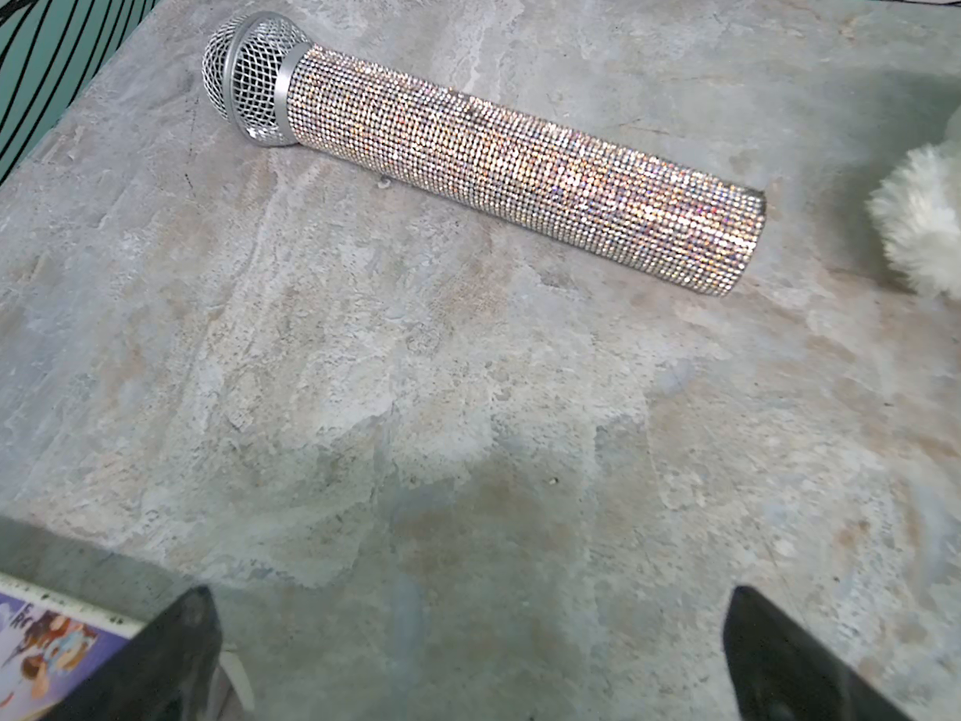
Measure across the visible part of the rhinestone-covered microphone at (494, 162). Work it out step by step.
Real size ≈ 23.0 cm
Edge pixels: (203, 56), (752, 257)
Apparent size = √((752 - 203)² + (257 - 56)²) = 585 px
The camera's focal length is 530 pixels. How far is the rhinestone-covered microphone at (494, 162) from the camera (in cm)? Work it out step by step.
Depth = focal length × real size / apparent size = 530 × 23.0 / 585 = 20.8 cm
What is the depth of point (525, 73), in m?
0.28
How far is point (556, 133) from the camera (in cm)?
19.5
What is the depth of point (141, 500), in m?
0.16
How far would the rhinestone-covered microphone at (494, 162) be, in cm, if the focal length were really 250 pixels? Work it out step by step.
Depth = focal length × real size / apparent size = 250 × 23.0 / 585 = 9.8 cm
